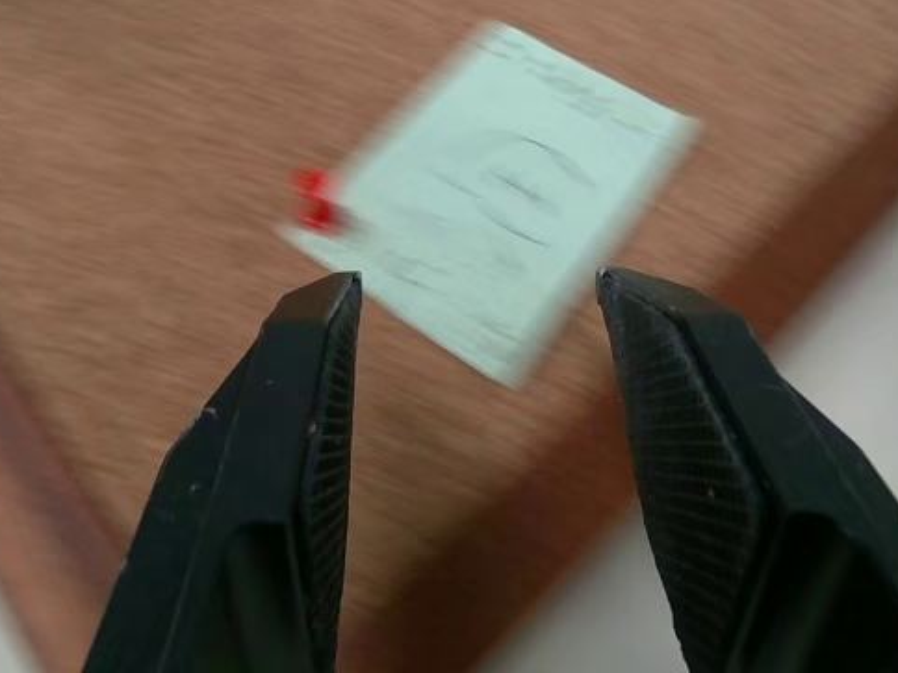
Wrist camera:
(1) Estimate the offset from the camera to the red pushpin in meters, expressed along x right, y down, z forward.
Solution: [-0.017, -0.003, 0.141]
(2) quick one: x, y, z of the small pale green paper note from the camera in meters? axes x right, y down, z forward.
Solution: [0.016, -0.006, 0.148]
